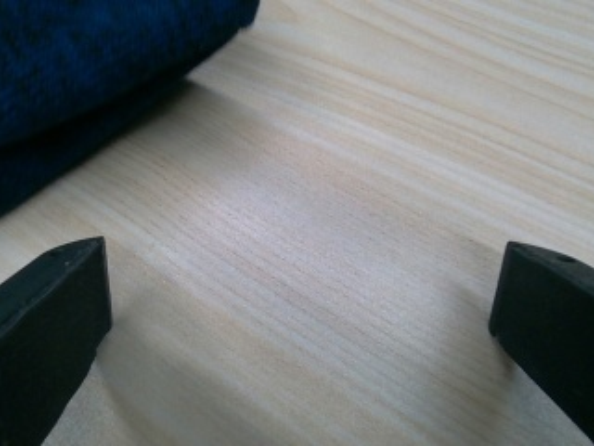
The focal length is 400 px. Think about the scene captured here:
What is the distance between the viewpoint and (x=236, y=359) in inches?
3.71

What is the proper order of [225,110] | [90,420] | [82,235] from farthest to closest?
[225,110] → [82,235] → [90,420]

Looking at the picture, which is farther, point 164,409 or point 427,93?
point 427,93

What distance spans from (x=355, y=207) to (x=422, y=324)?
3.5 centimetres

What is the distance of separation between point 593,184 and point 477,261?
4.5cm

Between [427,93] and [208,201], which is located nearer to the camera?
[208,201]

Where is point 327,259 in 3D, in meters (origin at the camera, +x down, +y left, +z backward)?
(0.010, -0.008, -0.108)

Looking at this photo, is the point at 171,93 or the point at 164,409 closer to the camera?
the point at 164,409

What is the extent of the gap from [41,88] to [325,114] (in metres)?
0.08

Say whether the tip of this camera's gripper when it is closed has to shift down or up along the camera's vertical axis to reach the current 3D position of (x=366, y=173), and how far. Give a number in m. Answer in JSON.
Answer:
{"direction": "up", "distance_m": 0.021}

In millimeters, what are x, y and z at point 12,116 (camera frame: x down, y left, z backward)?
(-26, 70, -93)

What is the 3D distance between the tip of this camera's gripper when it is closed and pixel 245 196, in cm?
1.9

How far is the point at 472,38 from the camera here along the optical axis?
0.15m

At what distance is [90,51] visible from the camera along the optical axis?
0.316ft

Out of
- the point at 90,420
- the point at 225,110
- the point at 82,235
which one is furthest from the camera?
the point at 225,110

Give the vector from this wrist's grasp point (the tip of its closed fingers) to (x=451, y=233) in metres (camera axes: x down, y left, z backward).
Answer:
(-0.004, -0.044, -0.002)

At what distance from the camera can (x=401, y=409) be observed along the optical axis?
0.304ft

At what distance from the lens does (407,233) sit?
0.11 metres

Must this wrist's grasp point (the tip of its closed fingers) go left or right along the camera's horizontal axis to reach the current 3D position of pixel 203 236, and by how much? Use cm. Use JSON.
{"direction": "left", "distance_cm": 2.4}

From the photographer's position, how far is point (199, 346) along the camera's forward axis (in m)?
0.10

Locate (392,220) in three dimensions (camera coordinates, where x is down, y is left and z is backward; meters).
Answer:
(-0.001, -0.026, -0.115)

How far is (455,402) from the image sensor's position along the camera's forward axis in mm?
95

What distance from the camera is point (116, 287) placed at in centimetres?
10.0

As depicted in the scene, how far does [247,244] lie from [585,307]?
0.234ft

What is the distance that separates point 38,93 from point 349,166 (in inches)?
3.37

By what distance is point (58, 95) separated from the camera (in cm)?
9.6

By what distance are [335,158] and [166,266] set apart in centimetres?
5.8
